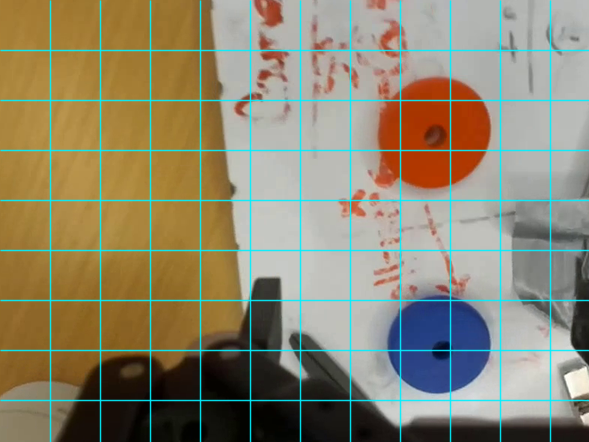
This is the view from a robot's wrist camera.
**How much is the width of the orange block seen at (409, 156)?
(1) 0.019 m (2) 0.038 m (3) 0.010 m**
2

